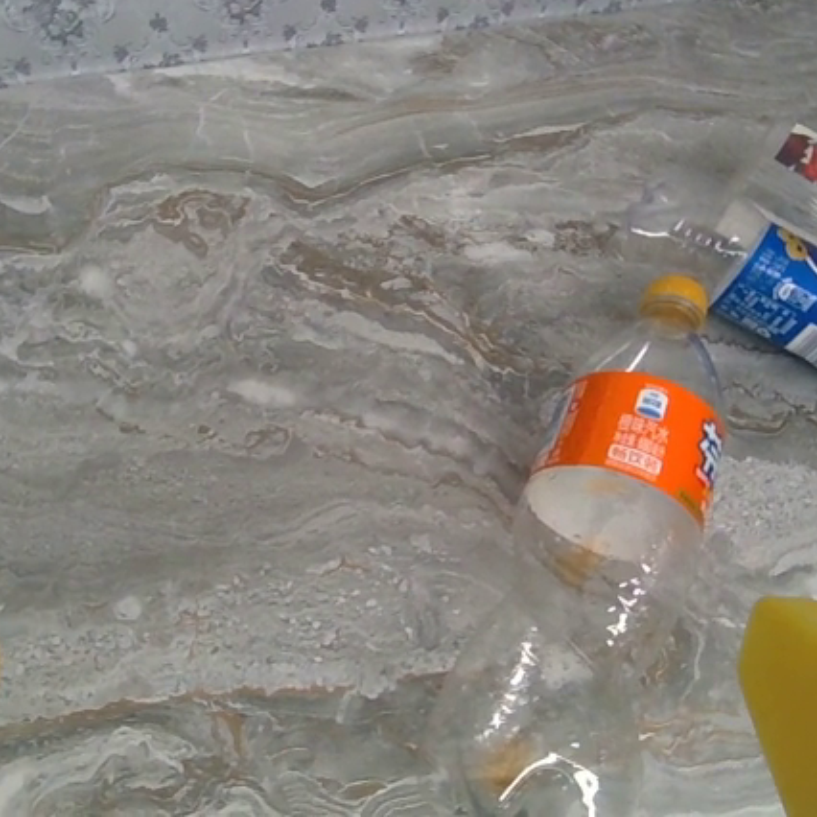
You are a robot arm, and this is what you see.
Suppose this photo were printed on window glass so it reads correctly from indoors. Seen from outdoors, is the blue-label bottle @ (816,290) to the left or right of the orange-label bottle @ (624,451)?
(A) right
(B) left
B
Cutting a strip off one side of this photo to lose the blue-label bottle @ (816,290) but keep the orange-label bottle @ (624,451), which side should I cut, left or right?
(A) left
(B) right
B
